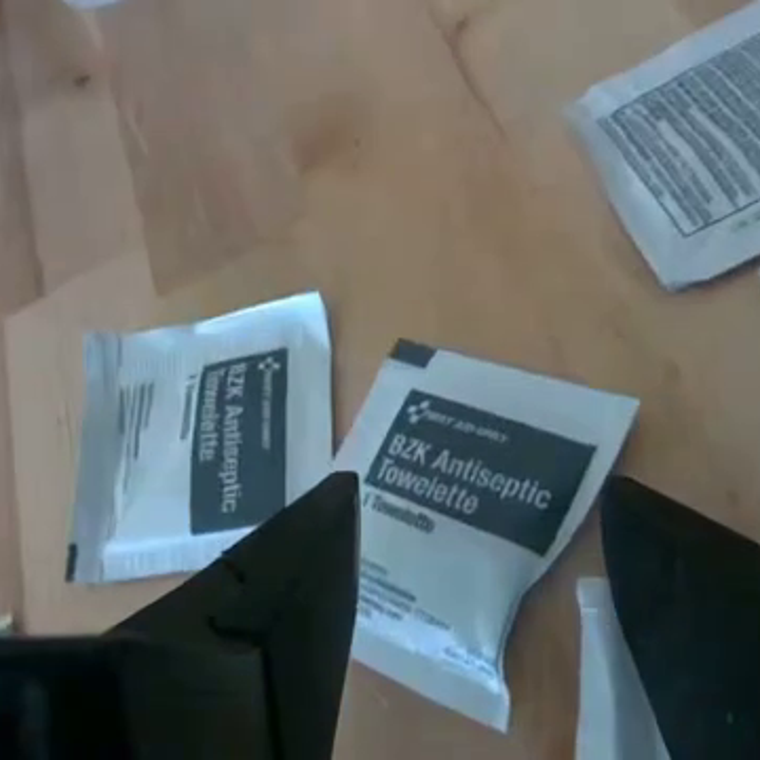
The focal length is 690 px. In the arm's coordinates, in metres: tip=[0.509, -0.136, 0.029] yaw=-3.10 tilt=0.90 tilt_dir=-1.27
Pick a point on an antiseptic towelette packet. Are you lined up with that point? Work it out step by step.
Antiseptic towelette packet: pixel (471, 509)
Where the gripper would land, going straight down: (496, 514)
Error right in the picture ≈ -0.004 m
Error up in the picture ≈ 0.002 m
Picture right, in the arm's axes = (cos(yaw), sin(yaw)) = (cos(-3.10), sin(-3.10)) = (-0.999, -0.042)
Picture up, in the arm's axes = (-sin(yaw), cos(yaw)) = (0.042, -0.999)
Move = error right × picture right + error up × picture up = -0.004 × (-0.999, -0.042) + 0.002 × (0.042, -0.999) = (0.004, -0.002) m
Goal = tip + move = (0.509, -0.136) + (0.004, -0.002) = (0.513, -0.138) m
Length of the move = √(0.004² + (-0.002)²) = 0.004 m
Lined up (within 0.02 m)? 0.004 < 0.02, so yes
